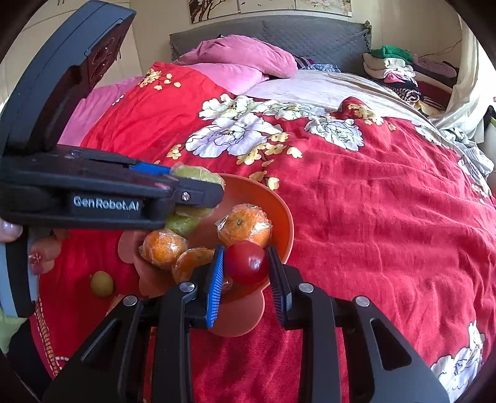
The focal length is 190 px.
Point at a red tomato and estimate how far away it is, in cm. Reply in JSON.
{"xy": [246, 263], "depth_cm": 10.5}
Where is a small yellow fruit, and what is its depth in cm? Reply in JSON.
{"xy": [101, 283], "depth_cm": 12.8}
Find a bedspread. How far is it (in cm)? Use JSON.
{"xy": [372, 201], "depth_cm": 16.6}
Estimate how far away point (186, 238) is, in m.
0.166
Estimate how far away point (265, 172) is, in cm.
20.8
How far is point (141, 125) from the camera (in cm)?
31.5
